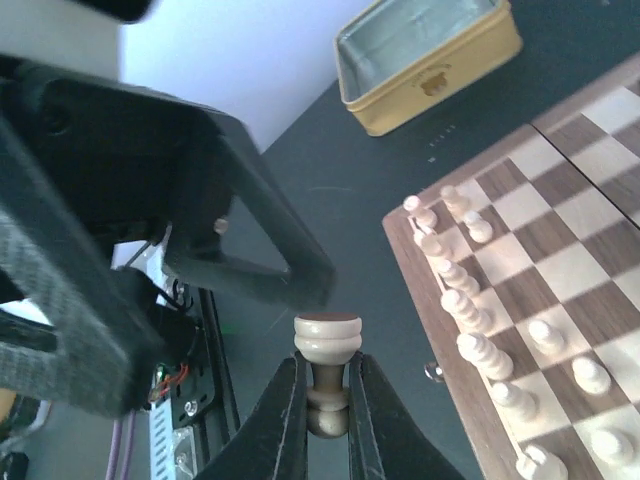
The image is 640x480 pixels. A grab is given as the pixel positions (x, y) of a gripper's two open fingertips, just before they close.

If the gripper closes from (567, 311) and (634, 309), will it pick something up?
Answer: No

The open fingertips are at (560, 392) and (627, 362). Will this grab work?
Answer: Yes

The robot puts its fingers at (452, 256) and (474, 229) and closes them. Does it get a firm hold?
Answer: No

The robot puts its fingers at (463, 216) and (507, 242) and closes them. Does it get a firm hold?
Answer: Yes

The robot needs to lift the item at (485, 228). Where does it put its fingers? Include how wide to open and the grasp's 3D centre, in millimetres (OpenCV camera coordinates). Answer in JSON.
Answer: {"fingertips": [[470, 249], [492, 215]], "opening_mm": 30, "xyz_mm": [120, -6, 283]}

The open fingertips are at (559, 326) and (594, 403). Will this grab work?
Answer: No

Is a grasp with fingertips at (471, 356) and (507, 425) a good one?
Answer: No

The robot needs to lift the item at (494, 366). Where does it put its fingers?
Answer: [[457, 368], [519, 343]]

